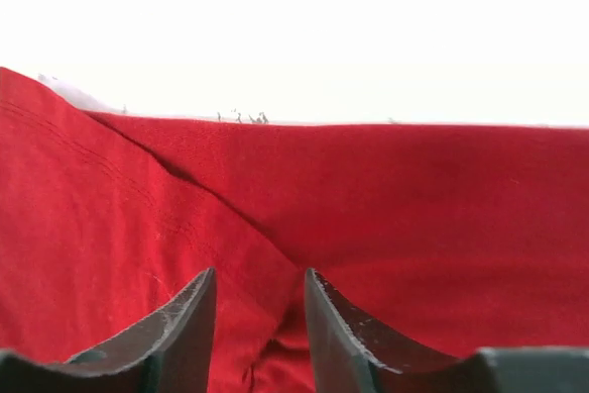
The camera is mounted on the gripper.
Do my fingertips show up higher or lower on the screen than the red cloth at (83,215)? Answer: lower
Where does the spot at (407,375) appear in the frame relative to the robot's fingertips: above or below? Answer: below
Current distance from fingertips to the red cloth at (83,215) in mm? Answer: approx. 104 millimetres
